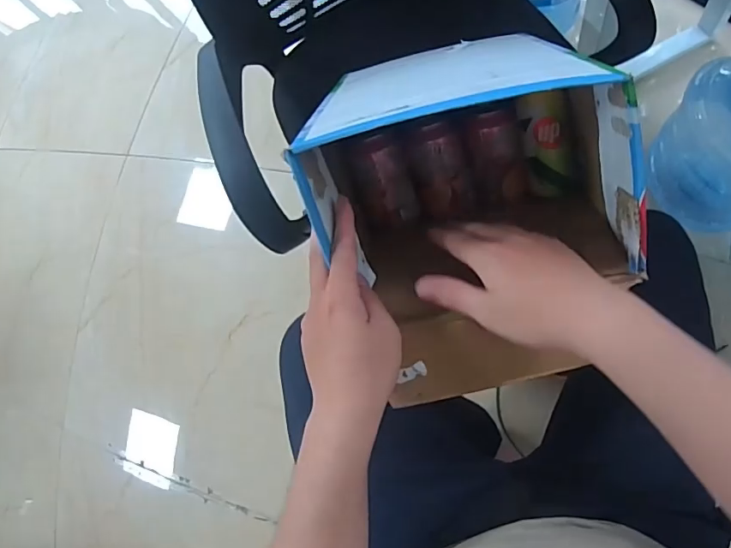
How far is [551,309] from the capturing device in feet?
1.136

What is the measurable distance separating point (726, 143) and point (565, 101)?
495mm

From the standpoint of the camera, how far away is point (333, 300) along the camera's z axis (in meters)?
0.397

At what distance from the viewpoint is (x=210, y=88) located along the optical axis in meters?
0.673

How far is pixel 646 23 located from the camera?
579 mm

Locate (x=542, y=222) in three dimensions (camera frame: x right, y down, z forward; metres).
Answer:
(0.199, -0.061, 0.572)

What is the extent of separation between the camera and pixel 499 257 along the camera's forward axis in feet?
1.276

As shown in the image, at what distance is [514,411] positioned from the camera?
1.018 metres

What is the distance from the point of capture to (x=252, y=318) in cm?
124.4

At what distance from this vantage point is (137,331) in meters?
1.304

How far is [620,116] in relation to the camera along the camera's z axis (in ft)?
1.178

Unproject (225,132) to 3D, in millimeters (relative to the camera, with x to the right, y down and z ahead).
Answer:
(-182, -181, 640)

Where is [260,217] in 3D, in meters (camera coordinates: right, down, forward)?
(-0.127, -0.068, 0.626)

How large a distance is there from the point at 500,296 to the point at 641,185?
0.482 feet
